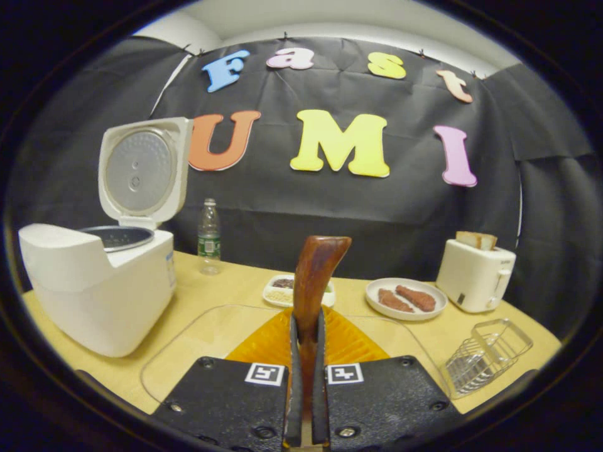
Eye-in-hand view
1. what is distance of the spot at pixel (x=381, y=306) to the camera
~0.354 m
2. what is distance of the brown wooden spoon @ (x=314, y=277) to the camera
~0.106 m
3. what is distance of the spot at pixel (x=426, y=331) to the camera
~0.268 m
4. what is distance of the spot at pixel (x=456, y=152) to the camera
~0.563 m
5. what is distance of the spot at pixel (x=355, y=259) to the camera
~0.653 m
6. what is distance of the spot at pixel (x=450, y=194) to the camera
~0.591 m
